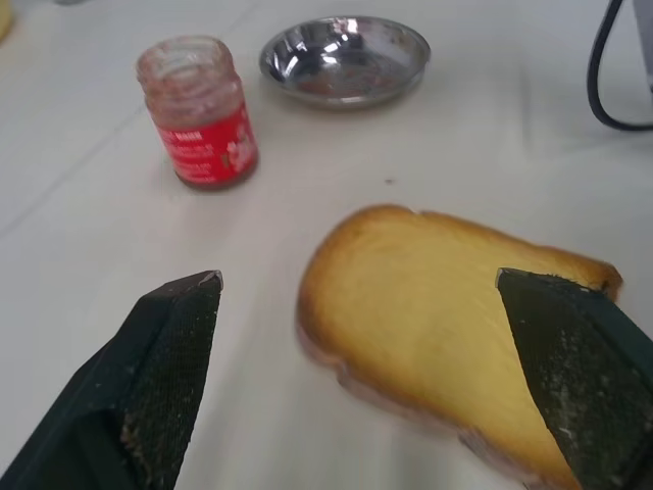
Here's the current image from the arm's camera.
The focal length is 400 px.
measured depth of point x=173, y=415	71 millimetres.
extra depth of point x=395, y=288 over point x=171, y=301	111 millimetres.
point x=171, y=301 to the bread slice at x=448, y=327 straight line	128 millimetres.
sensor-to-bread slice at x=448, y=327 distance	171 millimetres.
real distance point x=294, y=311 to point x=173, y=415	134 millimetres.
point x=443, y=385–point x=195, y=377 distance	107 millimetres.
